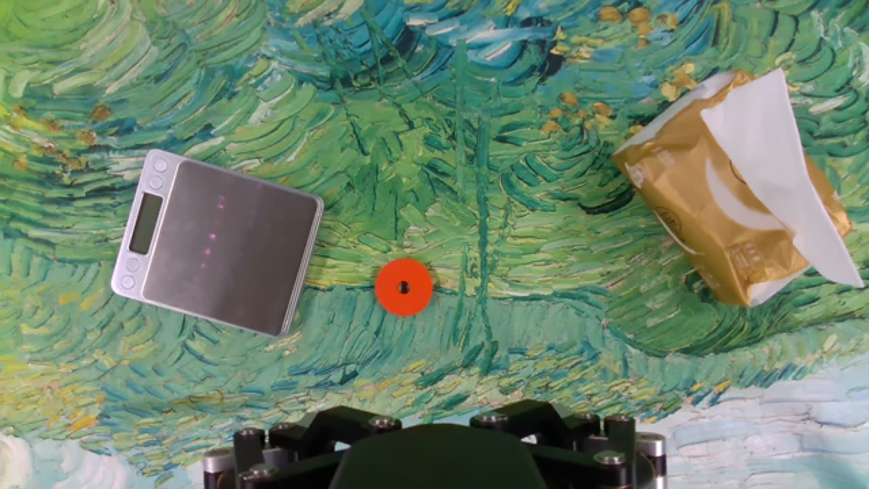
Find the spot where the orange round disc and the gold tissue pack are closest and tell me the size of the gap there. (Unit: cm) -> 14.7cm
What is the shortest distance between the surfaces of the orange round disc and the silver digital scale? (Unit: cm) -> 4.8cm
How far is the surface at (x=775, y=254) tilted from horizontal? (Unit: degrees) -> 28°
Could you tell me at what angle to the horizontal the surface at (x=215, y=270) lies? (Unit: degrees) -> 1°
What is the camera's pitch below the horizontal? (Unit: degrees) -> 89°
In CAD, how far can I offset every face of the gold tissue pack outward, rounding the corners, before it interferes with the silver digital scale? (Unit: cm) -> 20.2cm
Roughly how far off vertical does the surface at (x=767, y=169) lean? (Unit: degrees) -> 9°
